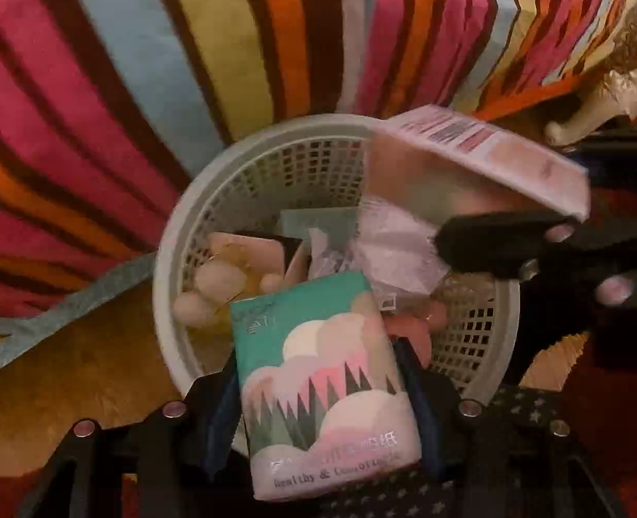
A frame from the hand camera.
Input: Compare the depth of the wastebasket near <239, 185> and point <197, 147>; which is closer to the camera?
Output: Point <197, 147>, it seems.
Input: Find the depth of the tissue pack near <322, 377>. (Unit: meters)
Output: Roughly 0.089 m.
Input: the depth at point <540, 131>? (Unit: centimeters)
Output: Around 51.1 cm.
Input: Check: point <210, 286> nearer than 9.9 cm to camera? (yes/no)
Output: No.
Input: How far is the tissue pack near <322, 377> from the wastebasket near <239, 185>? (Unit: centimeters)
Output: About 16.2 cm.
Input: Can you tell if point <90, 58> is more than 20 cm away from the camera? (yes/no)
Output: No.
